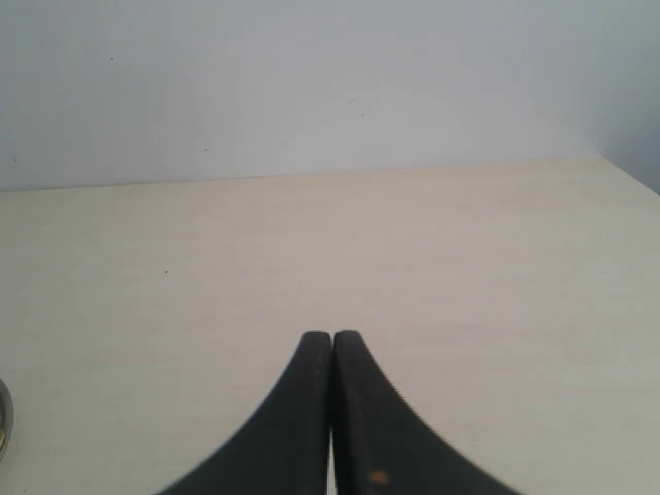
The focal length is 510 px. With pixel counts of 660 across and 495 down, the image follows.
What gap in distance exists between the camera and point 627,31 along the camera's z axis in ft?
2.006

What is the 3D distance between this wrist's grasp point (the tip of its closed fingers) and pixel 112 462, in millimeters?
264

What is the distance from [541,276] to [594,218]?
14.4 centimetres

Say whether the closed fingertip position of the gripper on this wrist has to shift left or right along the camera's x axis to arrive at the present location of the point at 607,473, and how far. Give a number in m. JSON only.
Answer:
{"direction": "right", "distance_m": 0.161}

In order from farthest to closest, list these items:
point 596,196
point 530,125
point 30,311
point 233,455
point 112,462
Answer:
point 530,125 → point 596,196 → point 30,311 → point 112,462 → point 233,455

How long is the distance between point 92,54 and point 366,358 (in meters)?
0.601

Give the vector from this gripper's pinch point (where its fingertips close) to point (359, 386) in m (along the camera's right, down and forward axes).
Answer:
(0.004, -0.006, -0.030)

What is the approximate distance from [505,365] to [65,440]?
306 mm

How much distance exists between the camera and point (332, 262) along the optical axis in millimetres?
501

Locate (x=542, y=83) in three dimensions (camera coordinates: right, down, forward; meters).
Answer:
(0.268, -0.182, 0.641)

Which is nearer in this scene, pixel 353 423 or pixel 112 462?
pixel 353 423

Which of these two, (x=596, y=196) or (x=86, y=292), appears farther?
(x=596, y=196)

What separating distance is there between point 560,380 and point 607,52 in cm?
45.1

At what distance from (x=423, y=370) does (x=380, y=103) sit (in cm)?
37.5

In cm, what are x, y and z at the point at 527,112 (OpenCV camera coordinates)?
(25.8, -15.0, 66.5)

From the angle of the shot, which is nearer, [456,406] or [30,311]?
[456,406]

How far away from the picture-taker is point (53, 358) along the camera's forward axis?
0.399 m

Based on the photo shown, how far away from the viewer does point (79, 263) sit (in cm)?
51.6

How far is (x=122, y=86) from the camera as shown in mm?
608

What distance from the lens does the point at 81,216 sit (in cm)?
60.4

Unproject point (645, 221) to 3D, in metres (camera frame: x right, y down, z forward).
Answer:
(0.340, -0.007, 0.551)

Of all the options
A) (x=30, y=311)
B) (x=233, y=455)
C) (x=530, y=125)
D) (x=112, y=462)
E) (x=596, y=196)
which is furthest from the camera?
(x=530, y=125)

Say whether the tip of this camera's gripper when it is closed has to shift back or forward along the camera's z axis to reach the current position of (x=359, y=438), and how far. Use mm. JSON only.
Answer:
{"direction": "back", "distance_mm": 46}

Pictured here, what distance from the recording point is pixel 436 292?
0.455 meters

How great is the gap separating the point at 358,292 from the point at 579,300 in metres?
0.188

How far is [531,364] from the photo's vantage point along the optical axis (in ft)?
1.232

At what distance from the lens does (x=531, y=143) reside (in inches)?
27.24
